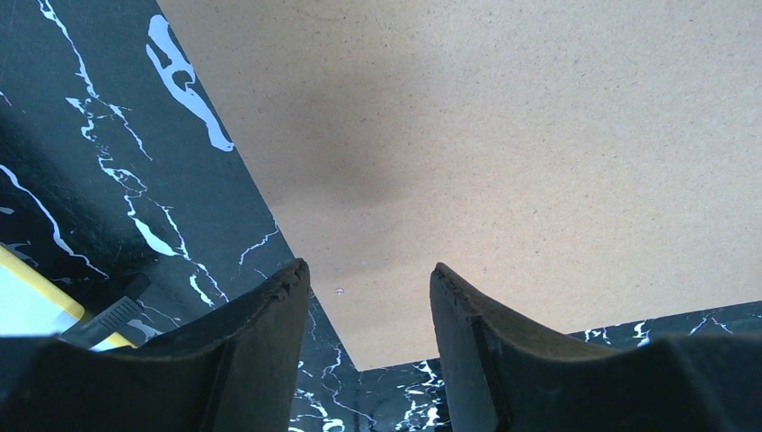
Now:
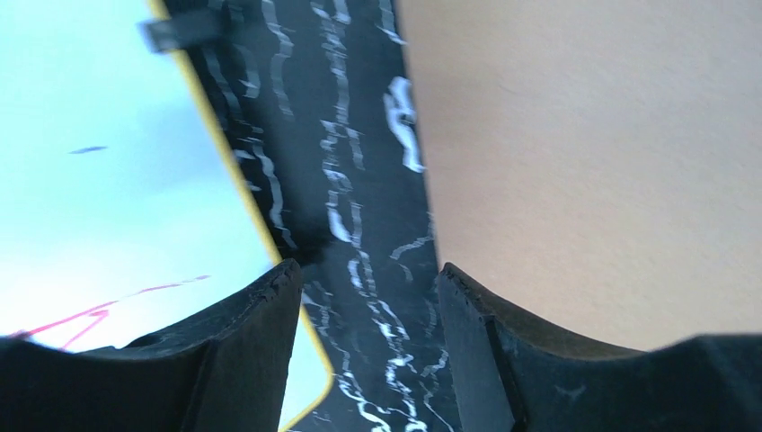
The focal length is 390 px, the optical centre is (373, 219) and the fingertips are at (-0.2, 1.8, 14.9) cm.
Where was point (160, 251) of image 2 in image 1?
out of view
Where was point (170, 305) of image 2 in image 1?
out of view
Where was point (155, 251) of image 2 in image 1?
out of view
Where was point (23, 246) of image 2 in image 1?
out of view
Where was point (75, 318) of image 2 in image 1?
out of view
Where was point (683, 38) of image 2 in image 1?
out of view
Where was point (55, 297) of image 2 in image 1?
out of view
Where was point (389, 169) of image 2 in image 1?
[188, 154]
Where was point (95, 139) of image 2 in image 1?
out of view
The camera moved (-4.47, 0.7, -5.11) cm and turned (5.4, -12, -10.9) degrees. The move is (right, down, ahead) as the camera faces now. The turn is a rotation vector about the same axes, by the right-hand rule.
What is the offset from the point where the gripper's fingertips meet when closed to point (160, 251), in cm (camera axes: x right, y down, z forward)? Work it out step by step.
Same point in image 1: out of view, so can't triangulate
Estimated depth ≈ 20.5 cm
Right of the camera = (x - centre x) × depth / focal length = (160 - 373) × 20.5 / 390 = -11.2 cm
Down from the camera = (y - centre y) × depth / focal length = (251 - 219) × 20.5 / 390 = 1.7 cm
From the fingertips = (right, down, depth) - fingertips = (-11.2, 1.7, 20.5) - (-0.2, 1.8, 14.9) = (-11.0, -0.1, 5.6) cm
Would the fingertips close on that exact spot? no
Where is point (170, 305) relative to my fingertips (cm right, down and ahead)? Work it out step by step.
Same point in image 1: out of view, so can't triangulate
Estimated depth ≈ 21.7 cm
Right of the camera ≈ -11.5 cm
Down from the camera ≈ 4.8 cm
From the fingertips = (right, down, depth) - fingertips = (-11.5, 4.8, 21.7) - (-0.2, 1.8, 14.9) = (-11.3, 3.0, 6.8) cm
Would the fingertips close on that exact spot? no
